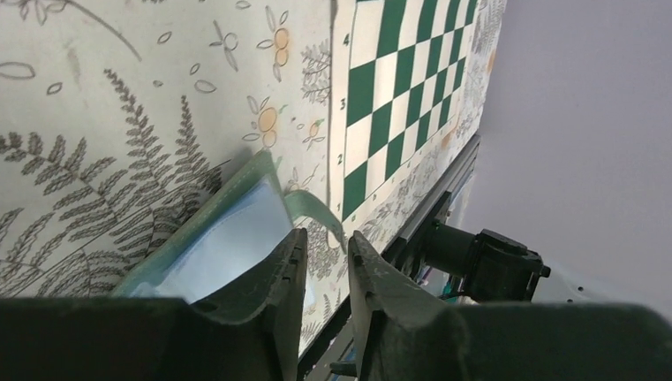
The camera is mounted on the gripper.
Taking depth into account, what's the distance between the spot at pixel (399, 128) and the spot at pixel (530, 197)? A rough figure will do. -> ~537 mm.
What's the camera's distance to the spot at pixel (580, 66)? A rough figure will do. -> ~610 mm.
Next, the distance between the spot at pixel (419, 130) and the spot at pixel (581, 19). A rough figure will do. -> ~402 mm.
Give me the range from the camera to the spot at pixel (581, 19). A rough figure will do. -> ~581 mm.
